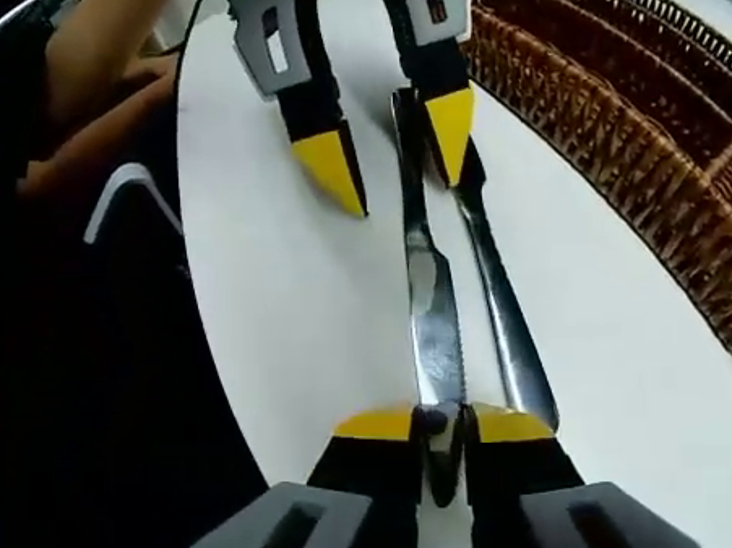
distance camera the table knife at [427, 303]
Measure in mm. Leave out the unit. 143
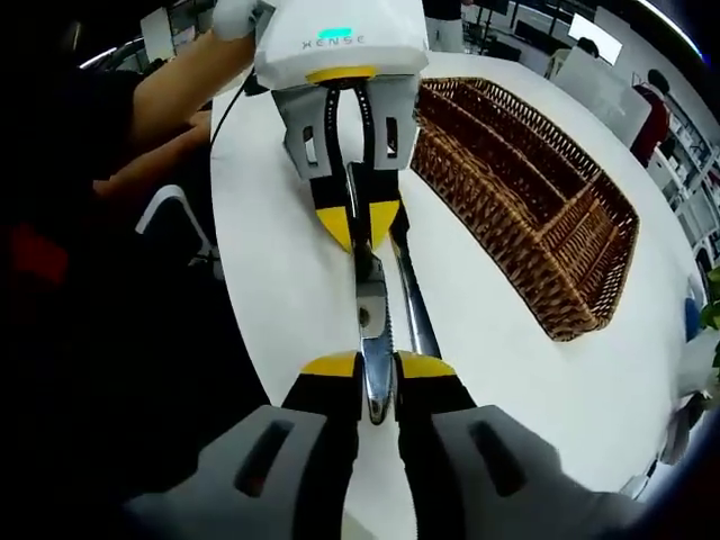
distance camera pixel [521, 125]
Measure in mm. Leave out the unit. 241
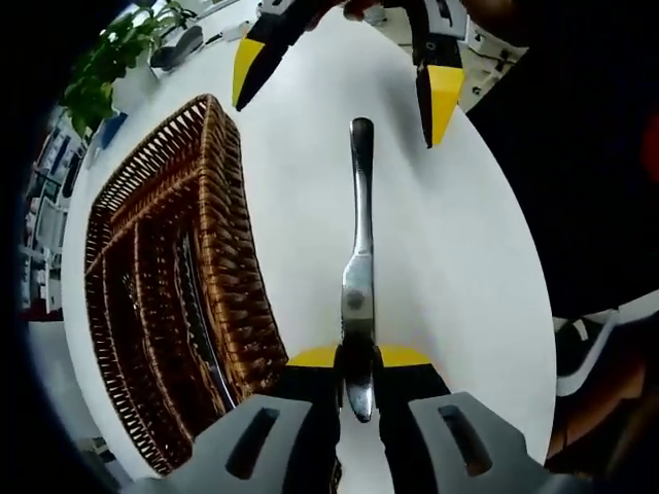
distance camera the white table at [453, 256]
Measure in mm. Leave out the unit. 136
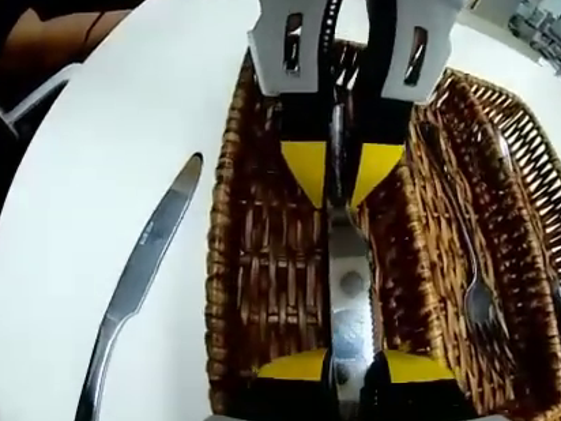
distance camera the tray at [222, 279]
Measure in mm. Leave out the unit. 98
